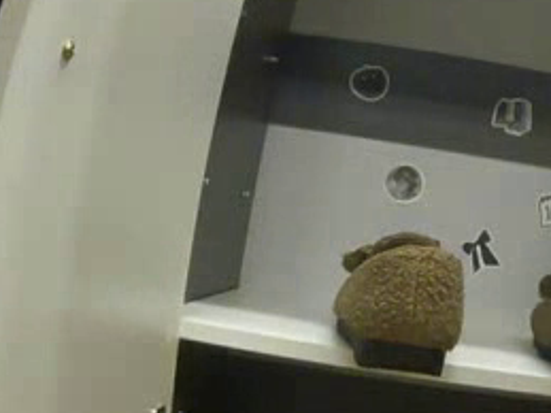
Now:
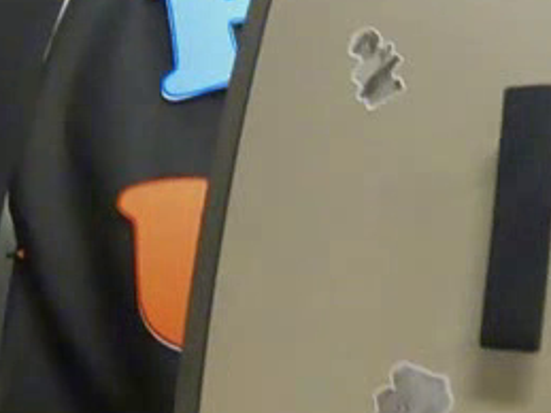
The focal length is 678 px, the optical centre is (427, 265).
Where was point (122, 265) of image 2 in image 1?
hidden
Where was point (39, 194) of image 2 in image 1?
hidden
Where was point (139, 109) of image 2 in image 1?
out of view
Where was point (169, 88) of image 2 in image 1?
out of view
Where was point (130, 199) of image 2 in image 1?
hidden
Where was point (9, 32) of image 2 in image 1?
out of view
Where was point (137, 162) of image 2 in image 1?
hidden
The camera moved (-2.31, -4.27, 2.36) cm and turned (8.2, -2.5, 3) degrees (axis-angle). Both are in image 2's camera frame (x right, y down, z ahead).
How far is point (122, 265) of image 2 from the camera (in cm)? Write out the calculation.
In image 1: hidden, so can't triangulate
Depth ~ 105.1 cm
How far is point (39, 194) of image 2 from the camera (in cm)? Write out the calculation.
In image 1: hidden, so can't triangulate
Depth ~ 104.4 cm
